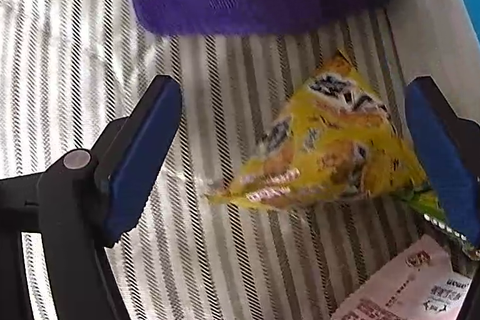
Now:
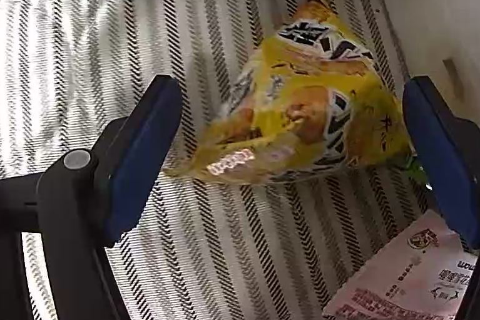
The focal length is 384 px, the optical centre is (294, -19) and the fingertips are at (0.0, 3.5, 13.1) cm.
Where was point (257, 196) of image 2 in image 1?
[281, 219]
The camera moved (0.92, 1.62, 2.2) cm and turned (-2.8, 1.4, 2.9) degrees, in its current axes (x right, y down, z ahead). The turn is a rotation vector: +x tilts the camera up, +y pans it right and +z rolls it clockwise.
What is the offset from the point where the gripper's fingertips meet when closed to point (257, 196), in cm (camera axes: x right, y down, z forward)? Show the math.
Same point in image 1: (281, 219)
Lens distortion: too large to triangulate
Depth ~ 12.0 cm
Right of the camera ~ -1.3 cm
Down from the camera ~ 7.6 cm
Offset = (right, down, depth) - fingertips = (-1.3, 7.6, 12.0) - (0.0, 3.5, 13.1) = (-1.3, 4.1, -1.1) cm
Between the fingers? no
